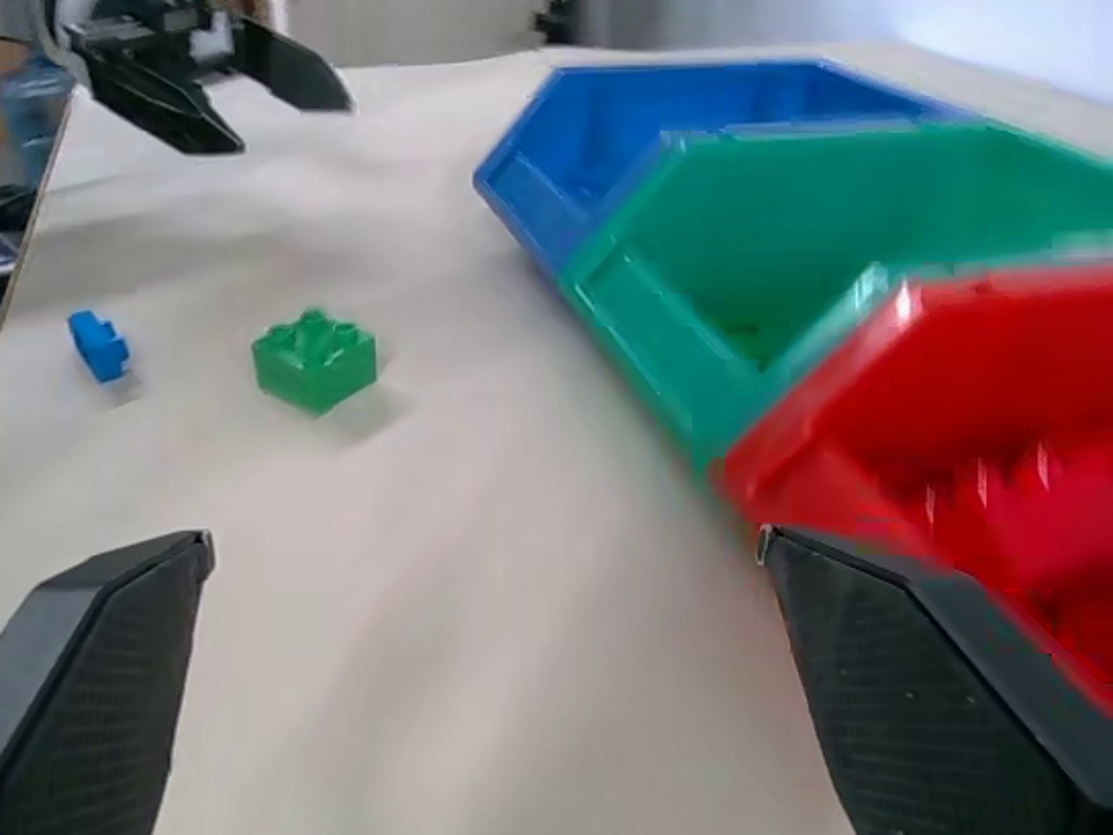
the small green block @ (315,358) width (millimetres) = 42
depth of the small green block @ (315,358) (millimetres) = 282
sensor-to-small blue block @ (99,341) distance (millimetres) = 294
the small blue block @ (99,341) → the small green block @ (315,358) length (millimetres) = 82
